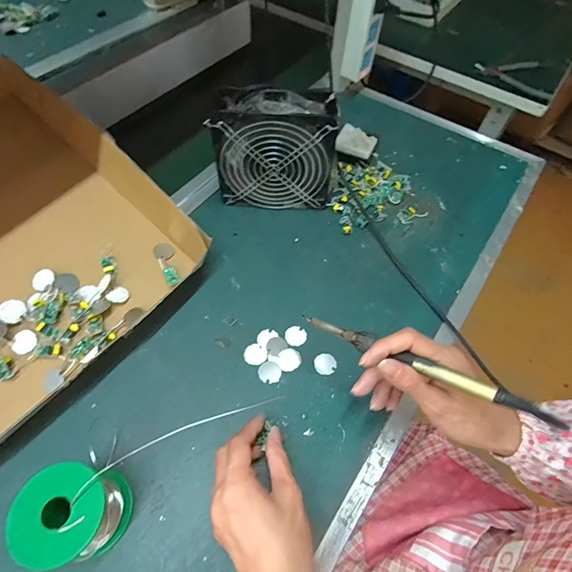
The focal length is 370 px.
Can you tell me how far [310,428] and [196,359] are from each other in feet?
0.48

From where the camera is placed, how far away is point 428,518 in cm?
42.1

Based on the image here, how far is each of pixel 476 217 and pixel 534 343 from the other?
1019 millimetres

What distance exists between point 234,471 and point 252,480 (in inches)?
0.62

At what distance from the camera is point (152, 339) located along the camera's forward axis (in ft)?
1.39

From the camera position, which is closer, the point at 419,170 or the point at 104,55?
the point at 419,170

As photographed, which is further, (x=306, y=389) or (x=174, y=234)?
(x=174, y=234)

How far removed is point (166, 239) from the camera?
1.586ft

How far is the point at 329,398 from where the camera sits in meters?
0.40

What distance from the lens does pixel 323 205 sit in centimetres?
53.3

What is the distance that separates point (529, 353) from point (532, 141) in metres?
1.05

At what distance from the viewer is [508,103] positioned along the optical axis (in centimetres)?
73.5

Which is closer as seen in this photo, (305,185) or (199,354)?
(199,354)

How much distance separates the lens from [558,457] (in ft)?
0.96

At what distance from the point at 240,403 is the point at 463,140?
569mm

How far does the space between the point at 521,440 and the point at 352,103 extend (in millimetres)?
581

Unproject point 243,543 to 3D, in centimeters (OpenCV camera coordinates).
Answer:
(-3.0, 18.7, 26.6)

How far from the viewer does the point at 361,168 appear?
1.871 ft

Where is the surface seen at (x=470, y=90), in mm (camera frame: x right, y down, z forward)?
(380, -403, 757)

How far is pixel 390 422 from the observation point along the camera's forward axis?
15.12 inches

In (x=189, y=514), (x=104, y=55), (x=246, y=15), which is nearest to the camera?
(x=189, y=514)

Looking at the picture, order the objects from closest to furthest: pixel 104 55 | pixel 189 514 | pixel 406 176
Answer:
pixel 189 514, pixel 406 176, pixel 104 55

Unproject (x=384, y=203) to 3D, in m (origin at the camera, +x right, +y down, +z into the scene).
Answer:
(0.144, -0.121, 0.539)
